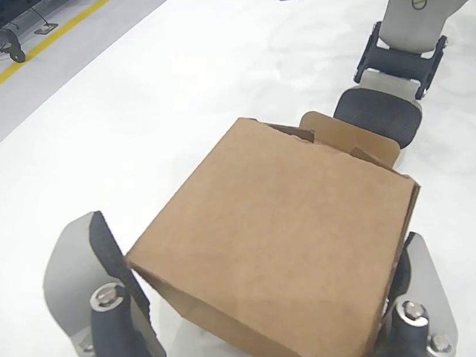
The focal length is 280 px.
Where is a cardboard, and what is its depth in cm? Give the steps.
Pixel: (277, 248)
Edges: (189, 176), (388, 286)
Apparent size = sqrt((388 - 189)^2 + (286 - 176)^2) = 227 px
Actual size: about 8.1 cm
Distance from the camera = focal length * actual size / apparent size = 280 * 8.1 / 227 = 10.0 cm
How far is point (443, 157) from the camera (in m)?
0.222
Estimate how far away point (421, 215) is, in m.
0.195
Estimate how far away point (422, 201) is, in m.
0.201
